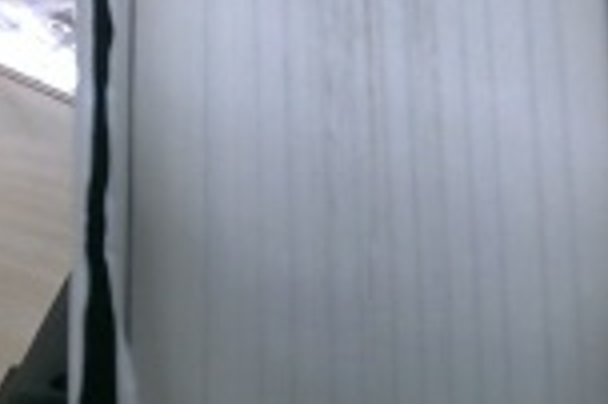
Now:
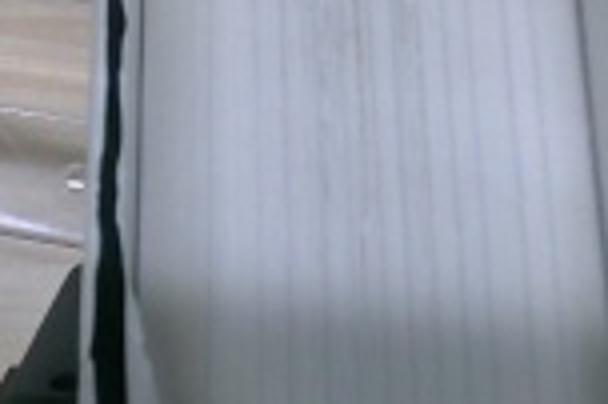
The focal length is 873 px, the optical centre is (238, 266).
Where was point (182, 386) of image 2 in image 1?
moved
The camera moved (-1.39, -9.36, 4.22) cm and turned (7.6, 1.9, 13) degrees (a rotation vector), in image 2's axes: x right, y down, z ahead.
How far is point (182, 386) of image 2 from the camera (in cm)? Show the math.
In image 1: it moved, so can't triangulate
Depth by eye ≈ 7.0 cm
